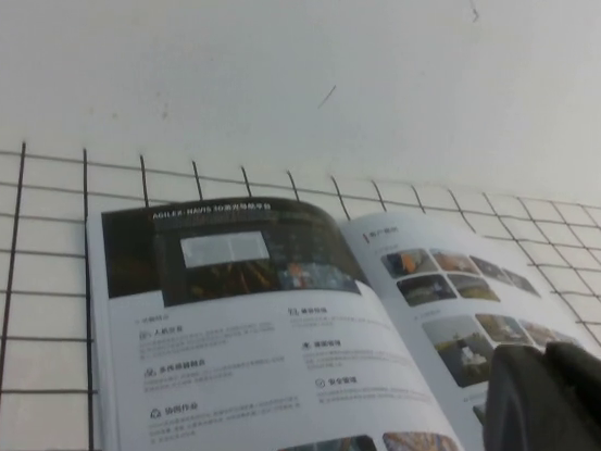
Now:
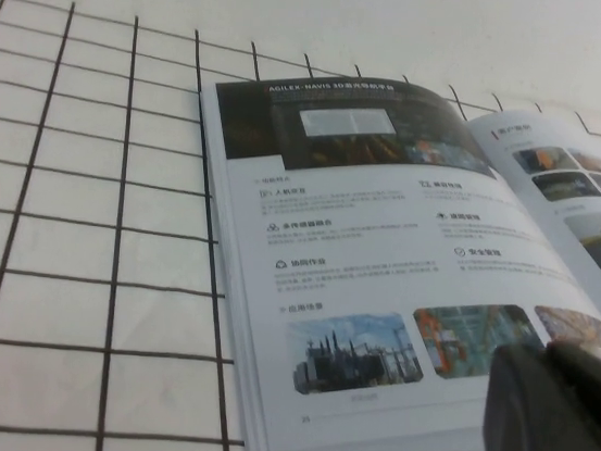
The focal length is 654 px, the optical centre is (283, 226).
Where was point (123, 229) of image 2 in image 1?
[3, 393]
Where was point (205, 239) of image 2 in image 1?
[85, 390]
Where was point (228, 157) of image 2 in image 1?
[110, 296]
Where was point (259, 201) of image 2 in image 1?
[138, 344]
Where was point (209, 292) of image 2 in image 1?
[86, 450]
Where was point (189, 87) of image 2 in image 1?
[76, 217]
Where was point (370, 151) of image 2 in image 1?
[244, 280]
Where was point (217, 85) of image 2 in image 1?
[103, 215]
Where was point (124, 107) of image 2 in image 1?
[8, 250]
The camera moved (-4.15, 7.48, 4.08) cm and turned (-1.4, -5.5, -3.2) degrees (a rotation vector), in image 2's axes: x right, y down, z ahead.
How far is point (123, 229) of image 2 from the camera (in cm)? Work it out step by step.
In image 1: (3, 393)
Lens distortion: small
Corrected for the turn = (3, 393) rotated by (1.4, 5.5, 3.2) degrees = (68, 357)
Shift in y = 357 - 229 = 128 px
Pixels from centre = 357 - 226 = 131 px
Depth = (focal length · move down - pixels from centre · move ahead) / shift = (654 · 7.48 - 131 · 4.08) / 128 = (4891.92 - 534.48) / 128 = 4357.44 / 128 = 34.0 cm
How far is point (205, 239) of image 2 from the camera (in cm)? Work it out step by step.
In image 1: (85, 390)
Lens distortion: small
Corrected for the turn = (85, 390) rotated by (1.4, 5.5, 3.2) degrees = (145, 360)
Shift in y = 360 - 239 = 121 px
Pixels from centre = 360 - 226 = 134 px
Depth = (focal length · move down - pixels from centre · move ahead) / shift = (654 · 7.48 - 134 · 4.08) / 121 = (4891.92 - 546.72) / 121 = 4345.2 / 121 = 35.9 cm
